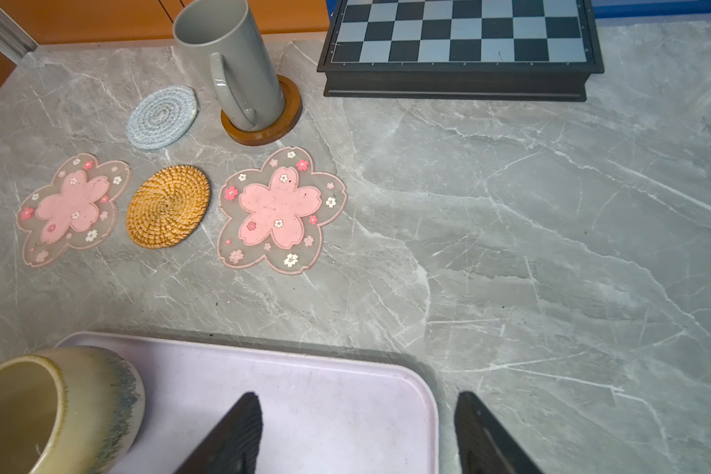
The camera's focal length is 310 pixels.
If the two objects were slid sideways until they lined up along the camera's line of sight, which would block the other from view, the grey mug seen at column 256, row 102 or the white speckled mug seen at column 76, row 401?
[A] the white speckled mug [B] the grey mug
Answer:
[A]
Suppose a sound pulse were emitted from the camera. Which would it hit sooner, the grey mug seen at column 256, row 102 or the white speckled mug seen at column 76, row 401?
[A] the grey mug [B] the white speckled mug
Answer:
[B]
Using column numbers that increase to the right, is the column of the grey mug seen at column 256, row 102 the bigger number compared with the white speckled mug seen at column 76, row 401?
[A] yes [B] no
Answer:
[A]
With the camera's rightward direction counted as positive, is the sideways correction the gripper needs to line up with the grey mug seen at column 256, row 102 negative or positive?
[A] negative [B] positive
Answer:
[A]
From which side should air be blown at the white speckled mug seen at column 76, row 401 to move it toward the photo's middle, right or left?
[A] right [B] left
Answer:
[B]
